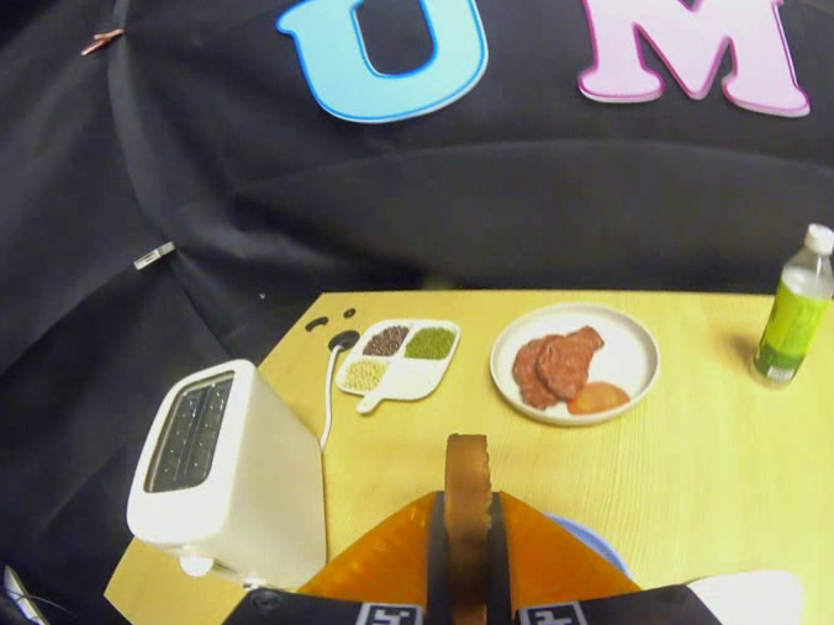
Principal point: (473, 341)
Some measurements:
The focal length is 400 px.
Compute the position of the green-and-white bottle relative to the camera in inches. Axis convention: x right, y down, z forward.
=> (12.5, -2.1, 11.4)
